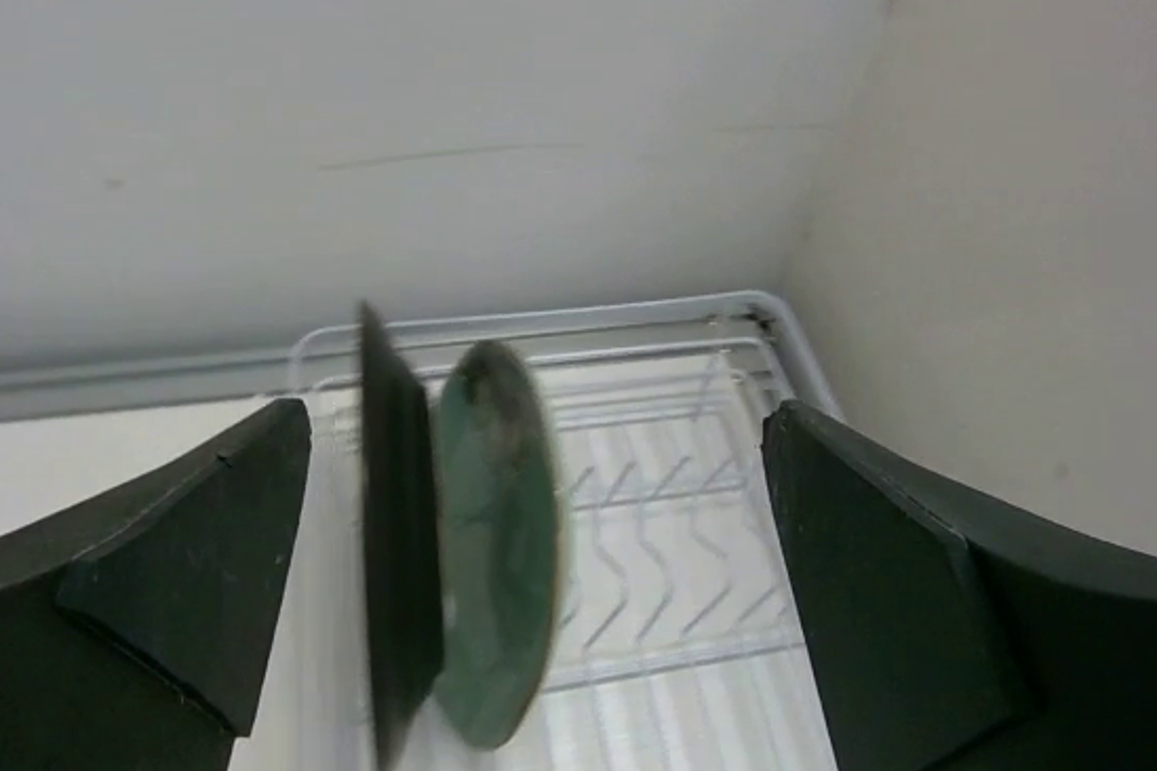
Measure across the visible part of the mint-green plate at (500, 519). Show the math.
Actual size ≈ 17.9 cm
Edges: (499, 344), (499, 744)
Size in the image = 744 − 344 = 400 px
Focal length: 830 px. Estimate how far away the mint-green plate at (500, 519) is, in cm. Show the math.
Depth = focal length × actual size ÷ size in the image = 830 × 17.9 ÷ 400 = 37.1 cm
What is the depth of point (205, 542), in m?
0.10
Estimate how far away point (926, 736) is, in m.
0.09
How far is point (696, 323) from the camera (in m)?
0.67
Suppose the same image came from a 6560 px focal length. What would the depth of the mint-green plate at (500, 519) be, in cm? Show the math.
Depth = focal length × actual size ÷ size in the image = 6560 × 17.9 ÷ 400 = 293.6 cm
